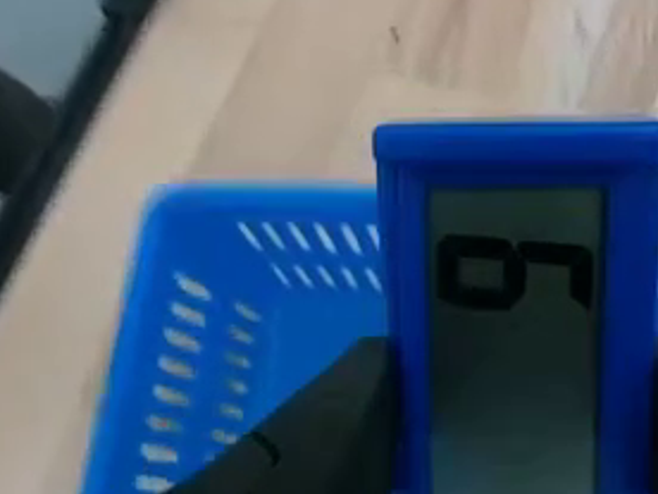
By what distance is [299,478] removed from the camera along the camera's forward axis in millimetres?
67

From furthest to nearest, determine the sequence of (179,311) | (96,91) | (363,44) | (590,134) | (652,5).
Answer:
(96,91)
(363,44)
(652,5)
(179,311)
(590,134)

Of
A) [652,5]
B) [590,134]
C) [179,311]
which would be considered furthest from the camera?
[652,5]

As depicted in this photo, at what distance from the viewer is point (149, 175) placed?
0.902ft

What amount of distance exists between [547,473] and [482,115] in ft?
0.546

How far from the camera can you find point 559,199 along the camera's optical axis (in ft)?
0.284

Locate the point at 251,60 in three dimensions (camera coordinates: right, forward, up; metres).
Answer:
(-0.026, 0.279, 0.066)

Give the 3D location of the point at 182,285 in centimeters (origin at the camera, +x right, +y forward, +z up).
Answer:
(-3.6, 20.5, -1.0)

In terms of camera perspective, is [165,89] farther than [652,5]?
Yes

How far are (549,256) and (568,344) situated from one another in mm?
11

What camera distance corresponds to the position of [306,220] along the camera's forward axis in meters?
0.197

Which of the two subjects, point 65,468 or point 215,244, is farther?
point 65,468

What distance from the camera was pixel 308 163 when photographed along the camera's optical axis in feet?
0.844

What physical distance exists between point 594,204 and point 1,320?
0.234 m

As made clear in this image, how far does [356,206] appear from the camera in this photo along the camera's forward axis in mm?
186

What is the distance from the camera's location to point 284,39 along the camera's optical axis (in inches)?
10.93

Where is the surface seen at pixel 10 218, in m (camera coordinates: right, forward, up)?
(-0.110, 0.288, 0.010)

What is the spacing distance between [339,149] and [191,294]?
2.99 inches

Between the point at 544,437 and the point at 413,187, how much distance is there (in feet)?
0.115

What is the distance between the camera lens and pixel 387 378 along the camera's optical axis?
9.1 centimetres

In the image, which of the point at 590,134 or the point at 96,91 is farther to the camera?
the point at 96,91

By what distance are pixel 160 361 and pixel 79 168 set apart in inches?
4.48

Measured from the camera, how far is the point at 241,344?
0.741ft
